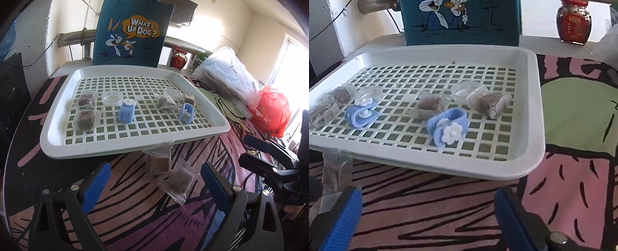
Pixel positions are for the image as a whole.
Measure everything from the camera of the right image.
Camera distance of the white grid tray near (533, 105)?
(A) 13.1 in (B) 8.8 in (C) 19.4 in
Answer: (B) 8.8 in
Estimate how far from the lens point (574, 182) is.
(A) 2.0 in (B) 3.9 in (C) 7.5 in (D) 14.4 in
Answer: (C) 7.5 in
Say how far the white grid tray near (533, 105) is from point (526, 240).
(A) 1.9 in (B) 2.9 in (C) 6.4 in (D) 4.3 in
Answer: (C) 6.4 in
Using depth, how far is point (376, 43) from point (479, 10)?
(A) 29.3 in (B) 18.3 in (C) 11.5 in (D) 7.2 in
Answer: (C) 11.5 in
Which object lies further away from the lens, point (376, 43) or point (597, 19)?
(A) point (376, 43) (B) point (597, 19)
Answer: (B) point (597, 19)
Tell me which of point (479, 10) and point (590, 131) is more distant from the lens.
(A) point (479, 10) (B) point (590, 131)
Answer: (A) point (479, 10)
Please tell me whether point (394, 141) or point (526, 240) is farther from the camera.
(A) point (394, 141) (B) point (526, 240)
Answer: (A) point (394, 141)
